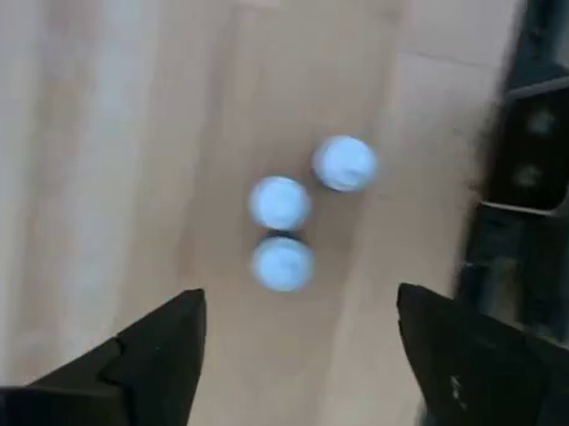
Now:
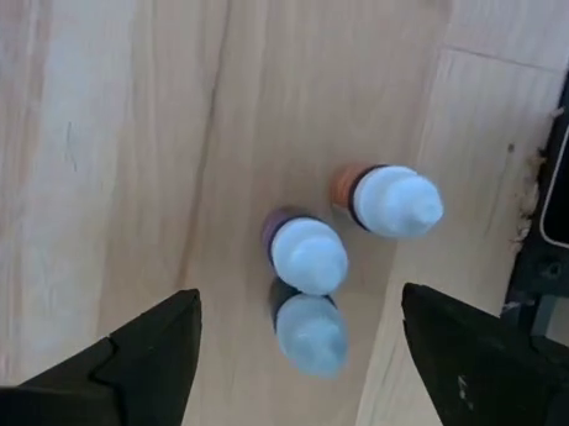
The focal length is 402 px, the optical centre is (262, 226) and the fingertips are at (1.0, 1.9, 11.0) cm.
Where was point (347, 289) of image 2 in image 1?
[321, 244]
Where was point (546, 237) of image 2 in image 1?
[492, 204]
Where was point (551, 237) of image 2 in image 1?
[497, 203]
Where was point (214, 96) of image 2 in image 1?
[218, 91]
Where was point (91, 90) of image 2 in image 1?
[127, 90]
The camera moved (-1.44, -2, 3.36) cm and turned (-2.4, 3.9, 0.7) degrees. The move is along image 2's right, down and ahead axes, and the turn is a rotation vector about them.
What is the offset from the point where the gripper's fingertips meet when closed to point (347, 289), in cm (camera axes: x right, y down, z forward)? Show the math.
Match in image 1: (321, 244)
Lens distortion: small
Corrected for the turn = (321, 244) rotated by (2.4, -3.9, -0.7) degrees = (293, 227)
Parallax in y = 227 - 289 = -62 px
Pixels from centre = 227 - 226 = 1 px
Depth = (focal length * move down - pixels from centre * move ahead) / parallax = (402 * (-2) - 1 * 3.36) / (-62) = (-804 - 3.36) / (-62) = -807.36 / (-62) = 13.0 cm
Right of the camera = (x - centre x) * depth / focal length = (347 - 262) * 13.0 / 402 = 2.7 cm
Down from the camera = (y - centre y) * depth / focal length = (289 - 226) * 13.0 / 402 = 2.0 cm
Offset = (right, down, depth) - fingertips = (2.7, 2.0, 13.0) - (1.0, 1.9, 11.0) = (1.7, 0.1, 2.0) cm
Is that point where the fingertips would close? no
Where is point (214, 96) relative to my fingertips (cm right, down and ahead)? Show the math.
Match in image 1: (218, 91)
Lens distortion: small
Corrected for the turn = (218, 91) rotated by (2.4, -3.9, -0.7) degrees = (187, 71)
Parallax in x = 187 - 214 = -27 px
Pixels from centre = 187 - 262 = -75 px
Depth = (focal length * move right - pixels from centre * move ahead) / parallax = (402 * (-1.44) - (-75) * 3.36) / (-27) = (-578.88 - (-252)) / (-27) = -326.88 / (-27) = 12.1 cm
Right of the camera = (x - centre x) * depth / focal length = (214 - 262) * 12.1 / 402 = -1.4 cm
Down from the camera = (y - centre y) * depth / focal length = (96 - 226) * 12.1 / 402 = -3.9 cm
Offset = (right, down, depth) - fingertips = (-1.4, -3.9, 12.1) - (1.0, 1.9, 11.0) = (-2.4, -5.8, 1.1) cm
Is that point where the fingertips would close? no
